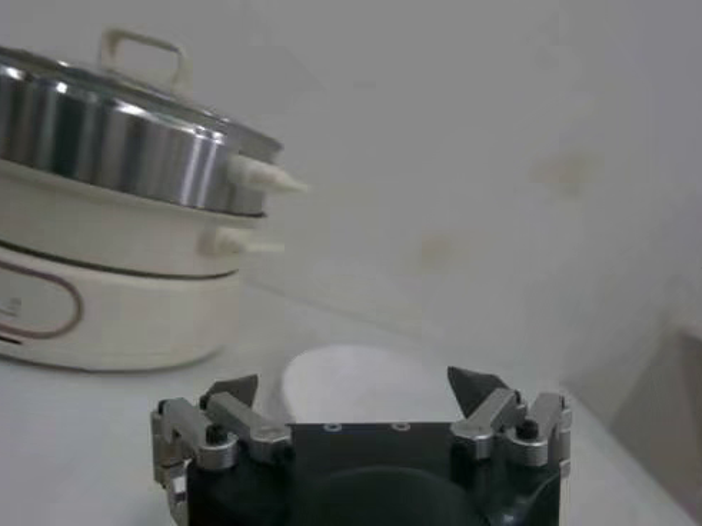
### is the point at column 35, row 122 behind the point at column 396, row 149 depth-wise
No

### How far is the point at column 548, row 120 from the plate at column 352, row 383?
Roughly 503 mm in a straight line.

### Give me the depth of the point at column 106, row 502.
The camera is 251 mm from the point at column 106, row 502.

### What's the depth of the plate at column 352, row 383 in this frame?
490 mm or so.

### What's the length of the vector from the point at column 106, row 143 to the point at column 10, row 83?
~70 mm

